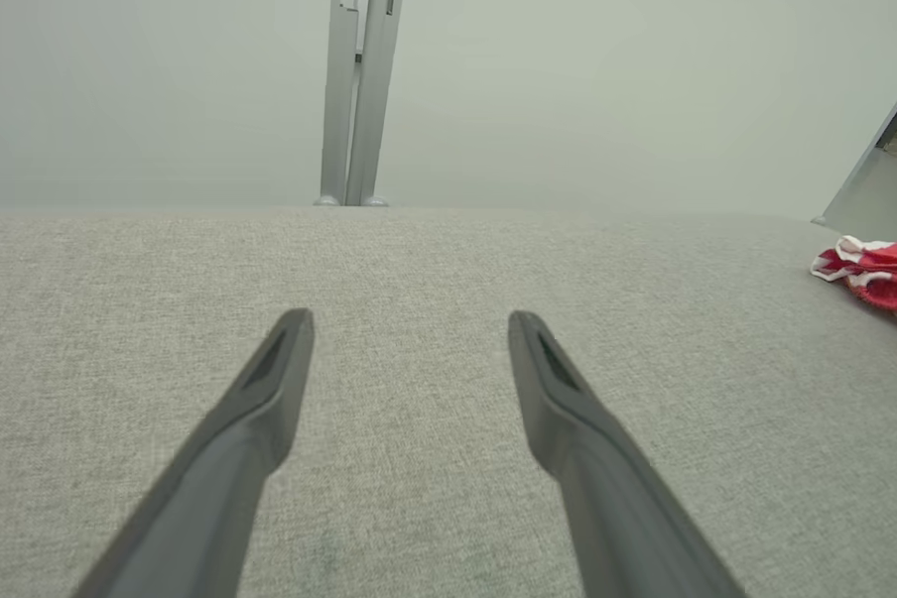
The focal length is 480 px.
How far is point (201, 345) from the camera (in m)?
0.204
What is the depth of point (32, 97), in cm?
49.8
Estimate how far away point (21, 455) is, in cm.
15.2
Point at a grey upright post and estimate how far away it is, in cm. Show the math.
Position in the image: (369, 80)
Endpoints: (326, 78), (389, 83)
Size in the image = sqrt((389 - 326)^2 + (83 - 78)^2) = 63 px
Actual size ≈ 7.7 cm
Distance from the camera = focal length * actual size / size in the image = 480 * 7.7 / 63 = 58.7 cm
